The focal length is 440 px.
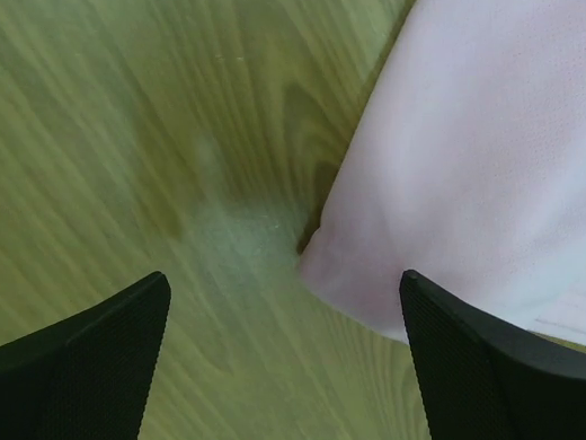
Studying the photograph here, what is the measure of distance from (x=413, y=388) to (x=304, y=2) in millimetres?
175

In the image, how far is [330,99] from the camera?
0.148 m

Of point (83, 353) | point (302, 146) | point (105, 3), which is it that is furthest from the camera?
point (302, 146)

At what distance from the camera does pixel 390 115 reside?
0.481ft

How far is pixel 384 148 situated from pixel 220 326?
3.92 inches

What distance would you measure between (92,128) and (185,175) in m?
0.033

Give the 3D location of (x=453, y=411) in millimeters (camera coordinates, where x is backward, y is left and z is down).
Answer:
(-94, -35, 41)

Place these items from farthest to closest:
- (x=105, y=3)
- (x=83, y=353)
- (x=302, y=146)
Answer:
(x=302, y=146) → (x=105, y=3) → (x=83, y=353)

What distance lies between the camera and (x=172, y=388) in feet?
0.660

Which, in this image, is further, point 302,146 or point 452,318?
point 302,146

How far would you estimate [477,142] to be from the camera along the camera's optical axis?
0.156 meters

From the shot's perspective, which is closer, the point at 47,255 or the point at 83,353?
the point at 83,353

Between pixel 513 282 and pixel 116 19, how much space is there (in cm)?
17.9

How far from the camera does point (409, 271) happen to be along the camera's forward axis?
0.148 m

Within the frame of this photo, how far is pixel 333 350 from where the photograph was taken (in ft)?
0.646

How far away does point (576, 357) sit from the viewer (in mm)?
76

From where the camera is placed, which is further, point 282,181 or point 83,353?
point 282,181

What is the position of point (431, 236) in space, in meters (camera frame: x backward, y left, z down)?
(-0.173, -0.054, 0.006)

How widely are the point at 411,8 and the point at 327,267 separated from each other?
0.317 feet

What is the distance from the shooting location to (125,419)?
0.109 metres

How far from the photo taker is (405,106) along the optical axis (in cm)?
14.6

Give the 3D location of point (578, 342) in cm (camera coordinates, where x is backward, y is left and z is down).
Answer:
(-20.5, -13.5, 5.8)

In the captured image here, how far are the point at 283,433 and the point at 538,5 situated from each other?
209 millimetres
